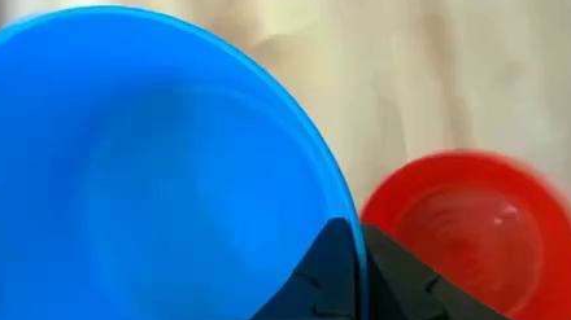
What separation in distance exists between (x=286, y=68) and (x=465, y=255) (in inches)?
6.83

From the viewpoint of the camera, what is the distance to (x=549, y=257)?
0.708ft

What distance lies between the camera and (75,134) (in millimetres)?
133

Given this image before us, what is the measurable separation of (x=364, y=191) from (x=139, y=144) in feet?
0.555

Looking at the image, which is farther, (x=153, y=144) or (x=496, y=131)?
(x=496, y=131)

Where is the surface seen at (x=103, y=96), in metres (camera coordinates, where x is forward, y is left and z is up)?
(0.128, 0.053, 0.019)

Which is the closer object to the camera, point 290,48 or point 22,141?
point 22,141

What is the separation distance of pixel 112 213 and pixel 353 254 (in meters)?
0.090

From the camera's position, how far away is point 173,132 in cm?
13.5

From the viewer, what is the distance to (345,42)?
286 mm

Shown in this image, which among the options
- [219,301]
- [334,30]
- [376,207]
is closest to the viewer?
[219,301]

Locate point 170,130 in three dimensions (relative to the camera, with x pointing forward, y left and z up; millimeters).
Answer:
(135, 35, 9)

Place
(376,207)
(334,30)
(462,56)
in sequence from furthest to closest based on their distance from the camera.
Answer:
(334,30) > (462,56) > (376,207)

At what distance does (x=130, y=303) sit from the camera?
141 mm

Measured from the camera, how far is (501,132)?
0.244 metres

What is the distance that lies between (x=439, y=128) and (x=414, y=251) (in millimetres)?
79

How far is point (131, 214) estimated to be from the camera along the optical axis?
141mm

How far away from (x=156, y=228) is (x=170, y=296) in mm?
22

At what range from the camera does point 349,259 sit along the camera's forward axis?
8.1 centimetres

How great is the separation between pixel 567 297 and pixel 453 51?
155mm

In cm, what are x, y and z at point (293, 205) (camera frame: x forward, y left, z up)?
(12.7, -0.3, -1.4)

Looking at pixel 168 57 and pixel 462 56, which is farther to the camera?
pixel 462 56

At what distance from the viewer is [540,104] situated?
0.778ft
